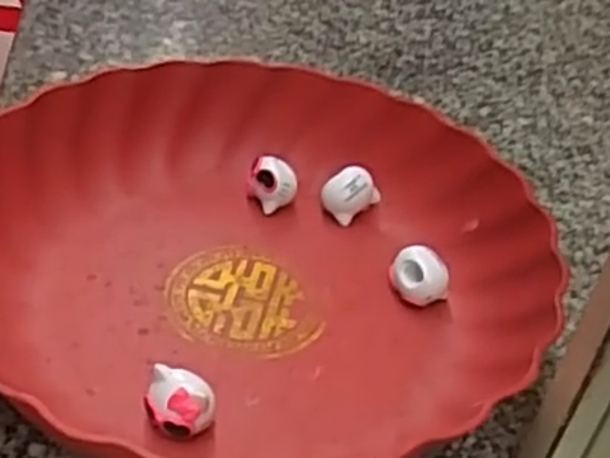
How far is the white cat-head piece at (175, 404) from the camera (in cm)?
33.0
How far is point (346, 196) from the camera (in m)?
0.42
